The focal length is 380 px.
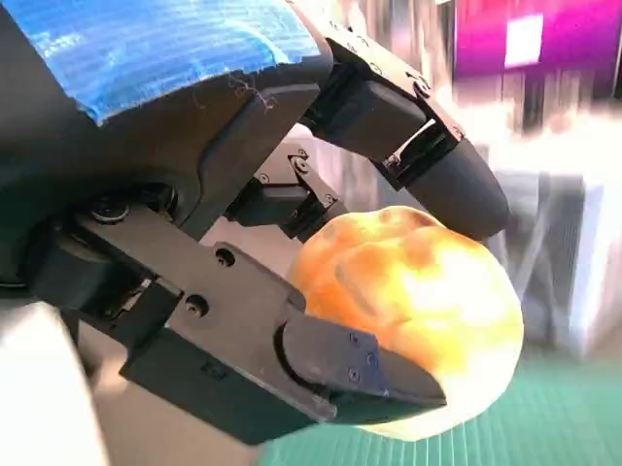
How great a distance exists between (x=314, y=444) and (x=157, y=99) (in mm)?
357

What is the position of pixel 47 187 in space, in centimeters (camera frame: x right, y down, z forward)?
(-3.8, -0.7, 5.4)

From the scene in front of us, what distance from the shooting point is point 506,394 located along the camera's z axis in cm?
38.0

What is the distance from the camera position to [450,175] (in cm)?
12.5

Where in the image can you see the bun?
(418, 300)

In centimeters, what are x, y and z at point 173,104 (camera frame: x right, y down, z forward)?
(-2.0, -1.9, 5.6)

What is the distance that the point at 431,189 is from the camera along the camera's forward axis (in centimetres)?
12.9

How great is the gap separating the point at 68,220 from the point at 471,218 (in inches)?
4.75

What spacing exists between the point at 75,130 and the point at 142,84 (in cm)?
1.1

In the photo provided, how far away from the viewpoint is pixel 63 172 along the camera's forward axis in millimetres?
54

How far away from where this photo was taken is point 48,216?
0.058m

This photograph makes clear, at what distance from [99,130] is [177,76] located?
13 mm

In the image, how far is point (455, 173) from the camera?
0.124 m

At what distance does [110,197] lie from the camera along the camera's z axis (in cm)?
6.2

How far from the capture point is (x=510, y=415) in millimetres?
354
